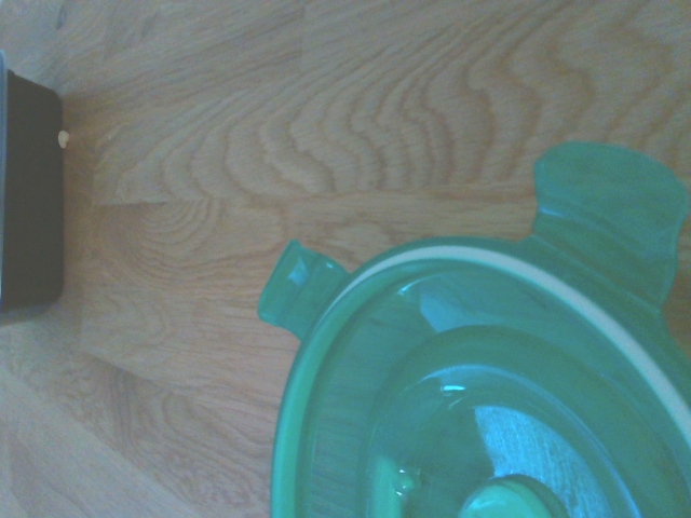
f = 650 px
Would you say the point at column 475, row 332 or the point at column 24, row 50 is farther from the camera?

The point at column 24, row 50.

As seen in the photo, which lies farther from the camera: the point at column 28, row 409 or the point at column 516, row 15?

The point at column 28, row 409.

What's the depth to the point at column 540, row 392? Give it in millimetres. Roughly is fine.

Around 167 millimetres.

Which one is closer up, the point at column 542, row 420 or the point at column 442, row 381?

The point at column 542, row 420.

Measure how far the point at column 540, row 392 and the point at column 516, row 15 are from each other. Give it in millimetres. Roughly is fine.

Around 107 millimetres.

